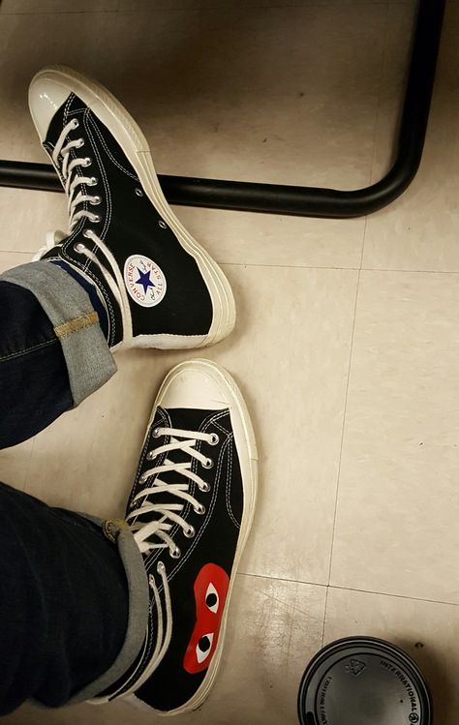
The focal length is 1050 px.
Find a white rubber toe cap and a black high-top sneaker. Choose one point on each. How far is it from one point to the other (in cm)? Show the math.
White rubber toe cap: at (195, 387), depth ≈ 88.6 cm
Black high-top sneaker: at (189, 531), depth ≈ 84.9 cm
Difference in the image plane ≈ 11.6 cm
Depth difference = 88.6 - 84.9 = 3.7 cm
Total distance = √(difference in the image plane² + depth difference²) = √(11.6² + 3.7²) = 12.2 cm
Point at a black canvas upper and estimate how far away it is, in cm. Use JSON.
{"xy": [194, 550], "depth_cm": 84.5}
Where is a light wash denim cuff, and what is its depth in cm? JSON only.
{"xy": [134, 609], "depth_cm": 74.6}
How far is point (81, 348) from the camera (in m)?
0.750
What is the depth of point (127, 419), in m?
0.917
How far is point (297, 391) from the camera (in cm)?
88.7
